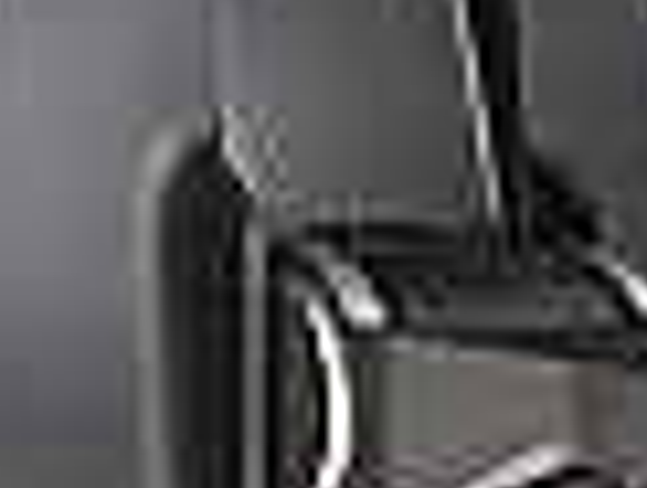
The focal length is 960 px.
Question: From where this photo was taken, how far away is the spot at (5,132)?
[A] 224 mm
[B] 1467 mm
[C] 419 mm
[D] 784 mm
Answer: C

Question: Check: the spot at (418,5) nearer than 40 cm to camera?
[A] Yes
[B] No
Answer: B

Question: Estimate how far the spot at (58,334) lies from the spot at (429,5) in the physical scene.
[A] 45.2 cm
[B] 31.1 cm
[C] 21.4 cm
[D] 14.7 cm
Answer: B

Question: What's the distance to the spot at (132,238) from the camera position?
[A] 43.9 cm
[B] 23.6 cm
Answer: A

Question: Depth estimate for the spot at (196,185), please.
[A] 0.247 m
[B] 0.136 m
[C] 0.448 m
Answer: C

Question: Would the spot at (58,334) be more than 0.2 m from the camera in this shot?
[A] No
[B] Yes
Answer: B

